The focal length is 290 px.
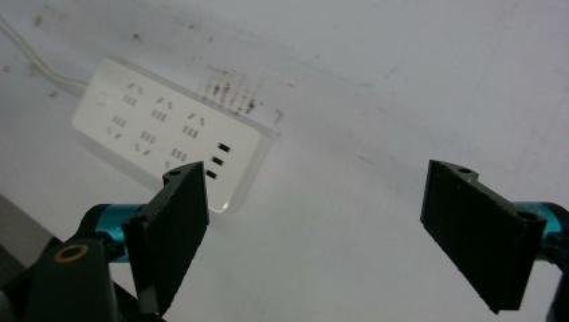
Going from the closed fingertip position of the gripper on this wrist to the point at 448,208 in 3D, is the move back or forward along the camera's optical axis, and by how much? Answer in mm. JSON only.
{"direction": "back", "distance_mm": 23}

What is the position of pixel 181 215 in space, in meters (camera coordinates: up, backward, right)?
(-0.015, -0.082, -0.029)

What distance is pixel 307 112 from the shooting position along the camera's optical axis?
289 millimetres

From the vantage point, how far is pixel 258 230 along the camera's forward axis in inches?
11.28

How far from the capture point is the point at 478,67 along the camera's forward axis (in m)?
0.26

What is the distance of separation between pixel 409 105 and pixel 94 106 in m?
0.32

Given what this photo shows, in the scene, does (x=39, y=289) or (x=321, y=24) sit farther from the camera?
(x=321, y=24)

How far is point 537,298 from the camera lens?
226 mm

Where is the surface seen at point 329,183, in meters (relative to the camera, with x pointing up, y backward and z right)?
(-0.021, -0.276, 0.043)

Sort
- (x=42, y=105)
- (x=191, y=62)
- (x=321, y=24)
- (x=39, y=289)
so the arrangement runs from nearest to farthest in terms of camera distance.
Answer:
(x=39, y=289)
(x=321, y=24)
(x=191, y=62)
(x=42, y=105)

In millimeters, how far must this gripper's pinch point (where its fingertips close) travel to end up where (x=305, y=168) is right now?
171

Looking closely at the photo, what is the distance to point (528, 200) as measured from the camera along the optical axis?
23.4 cm

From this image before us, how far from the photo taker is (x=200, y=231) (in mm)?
97

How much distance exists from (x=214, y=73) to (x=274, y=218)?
17.0 cm

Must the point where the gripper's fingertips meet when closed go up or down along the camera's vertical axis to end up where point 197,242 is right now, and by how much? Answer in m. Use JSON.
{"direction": "down", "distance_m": 0.020}

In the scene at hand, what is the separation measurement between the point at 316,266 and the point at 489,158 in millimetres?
176

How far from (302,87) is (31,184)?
13.88 inches

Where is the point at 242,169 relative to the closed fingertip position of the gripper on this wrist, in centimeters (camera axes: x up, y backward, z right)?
(-0.2, -15.6, -4.7)

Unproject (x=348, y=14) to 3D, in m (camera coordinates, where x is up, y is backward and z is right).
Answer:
(0.147, -0.291, 0.064)

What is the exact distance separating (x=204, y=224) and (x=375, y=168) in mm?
198

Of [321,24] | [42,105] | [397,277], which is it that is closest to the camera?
[397,277]

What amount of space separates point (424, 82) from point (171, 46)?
27.5cm

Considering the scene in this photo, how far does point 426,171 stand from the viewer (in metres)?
0.26

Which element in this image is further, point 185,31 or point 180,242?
point 185,31

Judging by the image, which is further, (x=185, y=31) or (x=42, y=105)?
(x=42, y=105)

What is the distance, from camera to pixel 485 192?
0.247ft

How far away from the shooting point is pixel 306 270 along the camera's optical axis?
0.27m
